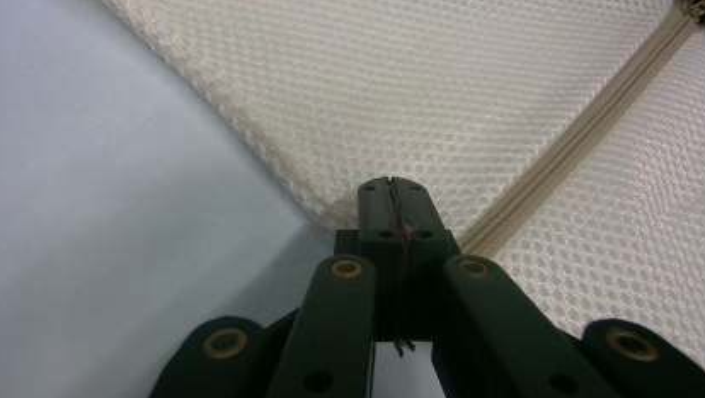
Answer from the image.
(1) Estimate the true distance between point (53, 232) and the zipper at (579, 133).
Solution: 17.1 cm
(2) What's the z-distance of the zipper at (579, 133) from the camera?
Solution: 13.4 cm
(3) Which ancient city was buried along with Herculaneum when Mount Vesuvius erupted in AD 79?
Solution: Pompeii
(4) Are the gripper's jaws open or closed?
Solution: The gripper's jaws are closed.
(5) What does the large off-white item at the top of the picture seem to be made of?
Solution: Mesh fabric
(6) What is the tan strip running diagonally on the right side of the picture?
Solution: A zipper
